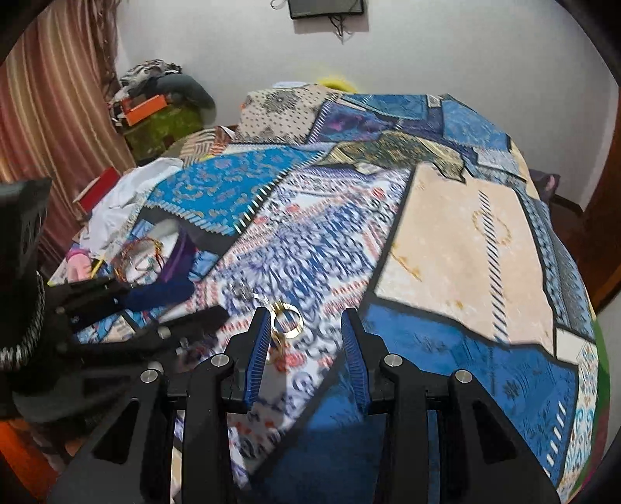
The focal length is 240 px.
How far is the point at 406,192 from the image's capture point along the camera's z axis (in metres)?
0.212

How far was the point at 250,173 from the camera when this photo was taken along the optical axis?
1.111 feet

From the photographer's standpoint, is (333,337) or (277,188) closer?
(333,337)

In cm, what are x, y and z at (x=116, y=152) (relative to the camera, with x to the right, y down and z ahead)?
(-135.4, -75.9, 123.2)

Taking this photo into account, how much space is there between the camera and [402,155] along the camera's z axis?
359mm

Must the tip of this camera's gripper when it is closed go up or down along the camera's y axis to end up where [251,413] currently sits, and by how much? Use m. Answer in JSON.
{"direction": "down", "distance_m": 0.040}

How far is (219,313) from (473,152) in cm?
57.1

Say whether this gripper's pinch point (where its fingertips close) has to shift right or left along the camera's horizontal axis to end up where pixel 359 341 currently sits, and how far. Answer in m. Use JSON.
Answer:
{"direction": "right", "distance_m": 0.022}

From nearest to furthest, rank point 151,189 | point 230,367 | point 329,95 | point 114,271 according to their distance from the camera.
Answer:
point 230,367
point 114,271
point 151,189
point 329,95

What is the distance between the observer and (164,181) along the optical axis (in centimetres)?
34.9

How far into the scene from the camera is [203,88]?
4.260 ft

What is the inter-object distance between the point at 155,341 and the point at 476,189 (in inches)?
14.18

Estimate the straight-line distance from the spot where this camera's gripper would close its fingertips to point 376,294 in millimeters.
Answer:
51

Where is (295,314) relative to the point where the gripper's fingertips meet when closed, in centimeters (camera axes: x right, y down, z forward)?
(-0.5, 0.0, 1.7)

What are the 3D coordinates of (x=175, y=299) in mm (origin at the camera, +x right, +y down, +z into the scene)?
(-95, 33, 160)

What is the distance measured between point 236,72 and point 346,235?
162.2cm

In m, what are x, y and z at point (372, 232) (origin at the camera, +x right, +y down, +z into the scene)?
(0.055, -0.020, 0.185)

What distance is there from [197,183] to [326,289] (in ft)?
0.926

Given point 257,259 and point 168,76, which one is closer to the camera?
point 257,259

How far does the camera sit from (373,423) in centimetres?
8.6

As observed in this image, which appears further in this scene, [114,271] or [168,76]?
[168,76]

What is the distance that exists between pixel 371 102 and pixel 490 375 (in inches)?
27.93

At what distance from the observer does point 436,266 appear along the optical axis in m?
0.159

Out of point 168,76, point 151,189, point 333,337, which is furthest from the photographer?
point 168,76

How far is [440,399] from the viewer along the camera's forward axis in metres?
0.060

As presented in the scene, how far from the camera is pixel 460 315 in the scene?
127mm

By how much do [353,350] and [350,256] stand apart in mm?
87
